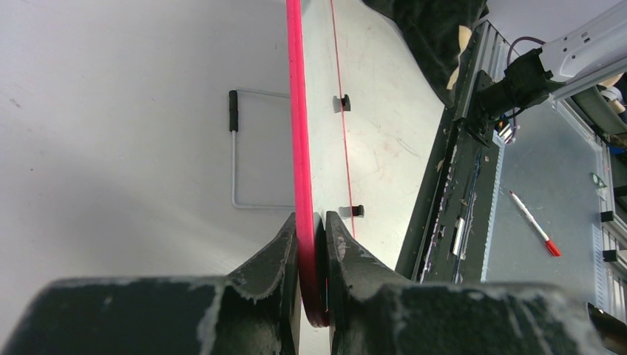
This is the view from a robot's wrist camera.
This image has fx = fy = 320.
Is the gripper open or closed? Closed on a red strip
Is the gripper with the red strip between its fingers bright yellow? No, the gripper is black.
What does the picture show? A black gripper holds a long red-edged strip or panel above a pale surface, with a thin metal frame, a white robot part and a grey work surface in view.
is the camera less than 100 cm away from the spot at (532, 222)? Yes.
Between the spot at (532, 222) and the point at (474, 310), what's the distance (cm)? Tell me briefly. 73.1 cm
